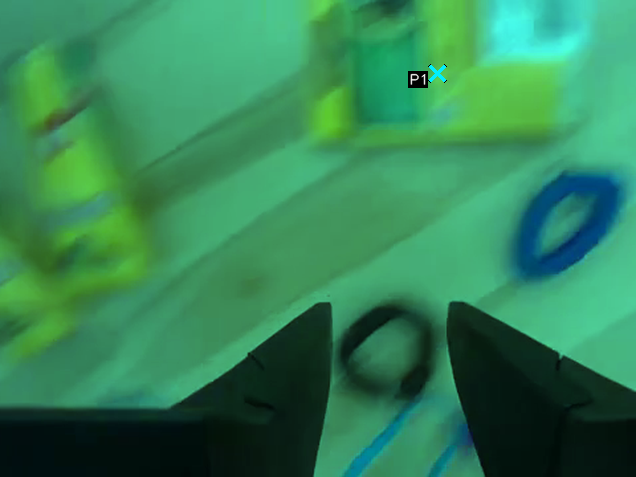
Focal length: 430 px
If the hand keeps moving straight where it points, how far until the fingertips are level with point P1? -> 90 millimeters
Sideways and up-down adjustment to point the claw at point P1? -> 23 millimeters to the right / 60 millimeters up
